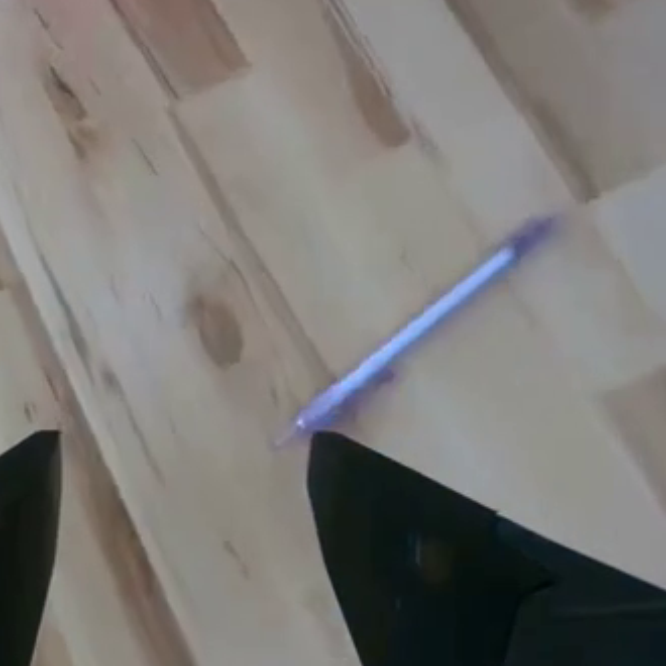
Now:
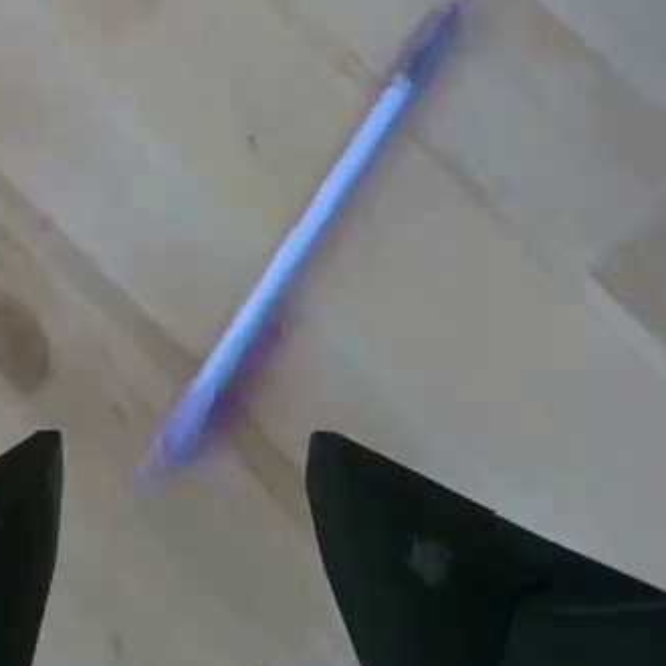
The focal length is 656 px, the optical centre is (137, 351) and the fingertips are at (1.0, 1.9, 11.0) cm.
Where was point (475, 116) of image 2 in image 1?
[545, 285]
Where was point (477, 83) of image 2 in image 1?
[551, 266]
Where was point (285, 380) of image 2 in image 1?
[387, 408]
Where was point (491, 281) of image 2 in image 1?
[533, 385]
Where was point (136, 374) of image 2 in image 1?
[292, 376]
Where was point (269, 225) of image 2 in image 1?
[401, 310]
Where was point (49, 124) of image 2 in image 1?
[283, 210]
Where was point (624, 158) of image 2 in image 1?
[631, 337]
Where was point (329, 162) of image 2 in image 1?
[451, 285]
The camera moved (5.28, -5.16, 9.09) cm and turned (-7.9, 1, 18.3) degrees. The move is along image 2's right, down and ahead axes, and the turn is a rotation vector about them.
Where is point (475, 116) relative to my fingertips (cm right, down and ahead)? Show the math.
In image 1: (545, 285)
Lens distortion: small
Without the rotation = (545, 285) rotated by (7.9, -1, -18.3) degrees = (487, 66)
Shift in y = 66 - 116 = -50 px
Pixels from centre = 66 - 351 = -285 px
Depth = (focal length × move down - pixels from centre × move ahead) / shift = (656 × (-5.16) - (-285) × 9.09) / (-50) = (-3384.96 - (-2590.65)) / (-50) = -794.31 / (-50) = 15.9 cm
Right of the camera = (x - centre x) × depth / focal length = (475 - 137) × 15.9 / 656 = 8.2 cm
Down from the camera = (y - centre y) × depth / focal length = (116 - 351) × 15.9 / 656 = -5.7 cm
Offset = (right, down, depth) - fingertips = (8.2, -5.7, 15.9) - (1.0, 1.9, 11.0) = (7.2, -7.6, 4.9) cm
Would closing now pinch that exact spot? no
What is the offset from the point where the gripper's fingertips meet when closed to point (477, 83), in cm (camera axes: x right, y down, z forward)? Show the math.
In image 1: (551, 266)
Lens distortion: small
Without the rotation = (551, 266) rotated by (7.9, -1, -18.3) degrees = (489, 45)
Shift in y = 45 - 83 = -38 px
Pixels from centre = 45 - 351 = -306 px
Depth = (focal length × move down - pixels from centre × move ahead) / shift = (656 × (-5.16) - (-306) × 9.09) / (-38) = (-3384.96 - (-2781.54)) / (-38) = -603.42 / (-38) = 15.9 cm
Right of the camera = (x - centre x) × depth / focal length = (477 - 137) × 15.9 / 656 = 8.2 cm
Down from the camera = (y - centre y) × depth / focal length = (83 - 351) × 15.9 / 656 = -6.5 cm
Offset = (right, down, depth) - fingertips = (8.2, -6.5, 15.9) - (1.0, 1.9, 11.0) = (7.2, -8.4, 4.9) cm
Would closing now pinch that exact spot? no
